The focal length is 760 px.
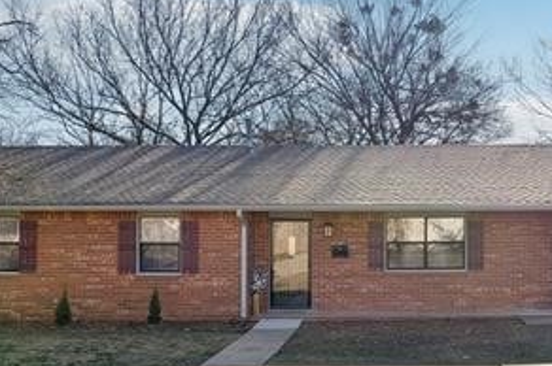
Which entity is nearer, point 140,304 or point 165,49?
point 140,304

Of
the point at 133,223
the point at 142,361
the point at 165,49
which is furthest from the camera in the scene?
the point at 165,49

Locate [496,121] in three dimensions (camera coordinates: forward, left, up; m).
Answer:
(29.29, -8.72, 2.46)

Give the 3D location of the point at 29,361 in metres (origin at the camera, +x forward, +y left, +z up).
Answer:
(11.07, 3.41, -2.52)

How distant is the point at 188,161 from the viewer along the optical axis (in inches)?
693

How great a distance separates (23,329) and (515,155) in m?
11.1

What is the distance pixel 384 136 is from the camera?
2975cm

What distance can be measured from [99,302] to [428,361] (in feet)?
24.0

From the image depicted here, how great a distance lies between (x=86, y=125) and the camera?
2882 centimetres

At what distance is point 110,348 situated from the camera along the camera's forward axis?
39.5ft

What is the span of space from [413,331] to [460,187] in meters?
3.57

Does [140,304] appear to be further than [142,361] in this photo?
Yes

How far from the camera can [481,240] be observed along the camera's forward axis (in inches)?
571

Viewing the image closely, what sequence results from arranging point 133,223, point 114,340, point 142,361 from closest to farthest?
1. point 142,361
2. point 114,340
3. point 133,223

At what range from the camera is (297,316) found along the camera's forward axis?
48.1 ft

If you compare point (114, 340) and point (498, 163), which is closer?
point (114, 340)

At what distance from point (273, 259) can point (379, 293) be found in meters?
2.27

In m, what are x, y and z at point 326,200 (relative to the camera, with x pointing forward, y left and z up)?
(14.52, -0.97, -0.35)

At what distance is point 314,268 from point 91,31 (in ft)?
56.5

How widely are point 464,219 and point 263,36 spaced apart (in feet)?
53.5

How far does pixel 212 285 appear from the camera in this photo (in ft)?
48.5

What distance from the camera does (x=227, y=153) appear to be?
18.3m

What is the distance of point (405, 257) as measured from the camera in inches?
581
